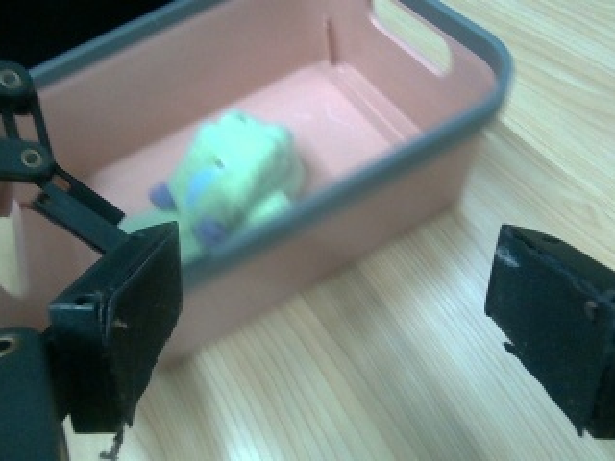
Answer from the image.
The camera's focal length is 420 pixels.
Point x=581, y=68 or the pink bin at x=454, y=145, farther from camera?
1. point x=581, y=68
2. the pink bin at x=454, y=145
1
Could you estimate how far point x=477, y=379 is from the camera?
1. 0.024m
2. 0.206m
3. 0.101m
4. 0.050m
2
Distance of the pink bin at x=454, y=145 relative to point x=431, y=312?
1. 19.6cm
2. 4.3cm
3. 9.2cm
3
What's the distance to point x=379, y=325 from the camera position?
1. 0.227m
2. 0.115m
1
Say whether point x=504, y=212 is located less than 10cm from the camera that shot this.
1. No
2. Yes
1
